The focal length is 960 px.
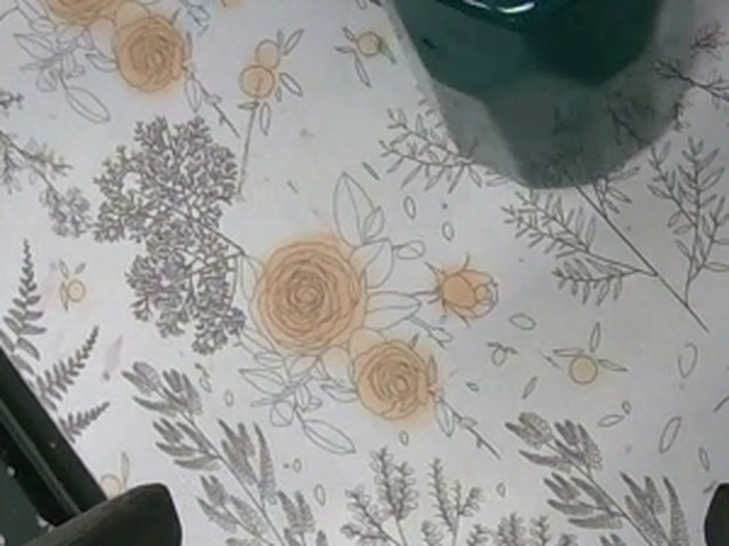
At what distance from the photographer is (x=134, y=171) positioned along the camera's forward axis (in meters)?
0.359

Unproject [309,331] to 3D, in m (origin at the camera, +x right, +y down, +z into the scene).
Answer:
(-0.019, 0.021, 0.336)

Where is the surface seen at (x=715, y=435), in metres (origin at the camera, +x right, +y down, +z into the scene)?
(0.113, 0.052, 0.294)

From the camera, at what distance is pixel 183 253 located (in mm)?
351

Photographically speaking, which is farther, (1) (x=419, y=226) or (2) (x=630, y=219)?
(1) (x=419, y=226)

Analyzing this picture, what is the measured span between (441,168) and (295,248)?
0.191ft

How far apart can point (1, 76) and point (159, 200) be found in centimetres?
8.0

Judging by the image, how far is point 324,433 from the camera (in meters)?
0.332

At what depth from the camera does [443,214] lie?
0.325 meters

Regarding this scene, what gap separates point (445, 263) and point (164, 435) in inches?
4.77

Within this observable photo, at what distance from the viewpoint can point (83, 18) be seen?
36.8 centimetres

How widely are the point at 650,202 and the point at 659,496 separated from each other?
9.6 centimetres

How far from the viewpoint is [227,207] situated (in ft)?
1.140

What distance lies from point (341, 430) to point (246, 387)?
3.8 centimetres

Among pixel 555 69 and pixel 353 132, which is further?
pixel 353 132

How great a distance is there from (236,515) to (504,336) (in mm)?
116

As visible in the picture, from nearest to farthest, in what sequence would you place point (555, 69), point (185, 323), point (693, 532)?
point (555, 69) → point (693, 532) → point (185, 323)

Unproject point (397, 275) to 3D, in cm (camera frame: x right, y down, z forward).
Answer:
(1.1, 0.1, 32.8)

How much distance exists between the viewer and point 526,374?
0.313m

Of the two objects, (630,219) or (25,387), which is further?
(25,387)

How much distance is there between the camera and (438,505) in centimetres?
31.9

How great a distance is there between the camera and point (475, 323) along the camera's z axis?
0.320m

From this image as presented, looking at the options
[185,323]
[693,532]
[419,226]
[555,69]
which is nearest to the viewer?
[555,69]
